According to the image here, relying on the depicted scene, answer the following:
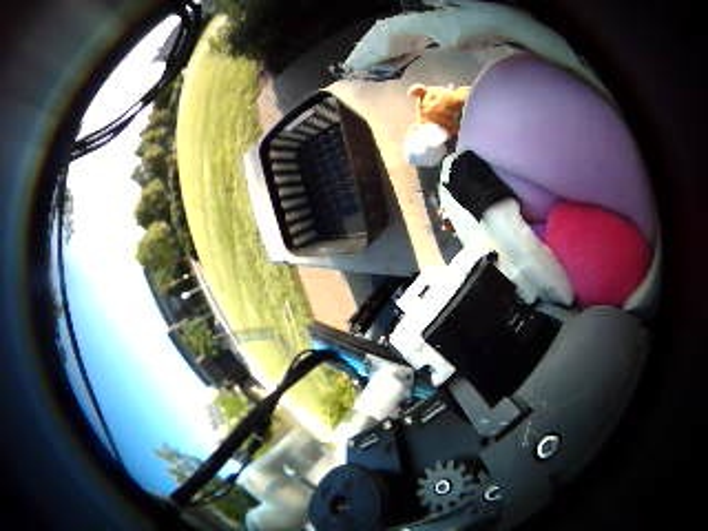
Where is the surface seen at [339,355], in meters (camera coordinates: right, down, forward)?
(-0.039, 0.291, 0.477)

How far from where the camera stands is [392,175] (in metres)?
0.371

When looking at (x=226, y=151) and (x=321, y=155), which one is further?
(x=226, y=151)

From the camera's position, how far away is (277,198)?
1.478 ft

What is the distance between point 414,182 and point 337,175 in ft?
0.716

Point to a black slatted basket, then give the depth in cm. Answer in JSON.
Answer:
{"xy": [321, 178], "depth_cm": 47.7}

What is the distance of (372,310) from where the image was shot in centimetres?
50.2

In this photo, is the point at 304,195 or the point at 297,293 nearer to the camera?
the point at 304,195

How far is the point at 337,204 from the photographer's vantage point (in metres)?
0.487

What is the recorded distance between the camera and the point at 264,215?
2.430 feet

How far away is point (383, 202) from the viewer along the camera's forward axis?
0.402 m

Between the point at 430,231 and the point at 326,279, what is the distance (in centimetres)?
127.0

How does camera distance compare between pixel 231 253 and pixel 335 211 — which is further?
pixel 231 253

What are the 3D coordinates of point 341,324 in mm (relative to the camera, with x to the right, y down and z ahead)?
(-110, 664, 1705)

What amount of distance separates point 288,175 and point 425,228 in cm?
43.6

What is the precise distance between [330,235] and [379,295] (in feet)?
0.854

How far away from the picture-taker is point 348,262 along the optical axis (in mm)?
574

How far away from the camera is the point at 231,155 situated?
5.736 ft
